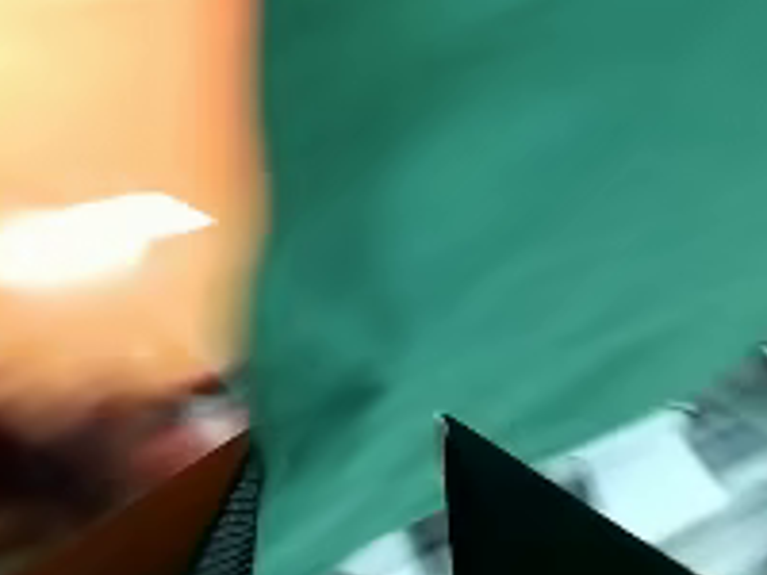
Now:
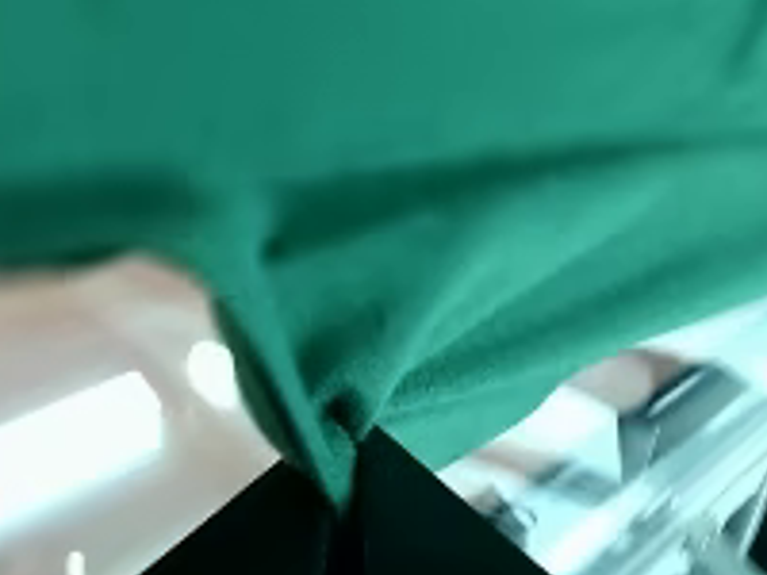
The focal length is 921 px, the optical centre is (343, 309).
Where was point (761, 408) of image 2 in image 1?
out of view
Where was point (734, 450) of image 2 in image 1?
out of view
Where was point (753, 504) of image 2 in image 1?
out of view
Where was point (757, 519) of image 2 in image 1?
out of view
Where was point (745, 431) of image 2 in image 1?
out of view
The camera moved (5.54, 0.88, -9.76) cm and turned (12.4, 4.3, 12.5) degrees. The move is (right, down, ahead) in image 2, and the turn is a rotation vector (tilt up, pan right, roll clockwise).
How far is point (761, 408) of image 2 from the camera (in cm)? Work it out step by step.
Match in image 1: out of view, so can't triangulate
Depth ≈ 68.5 cm
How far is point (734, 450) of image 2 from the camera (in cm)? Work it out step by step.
Match in image 1: out of view, so can't triangulate
Depth ≈ 69.9 cm
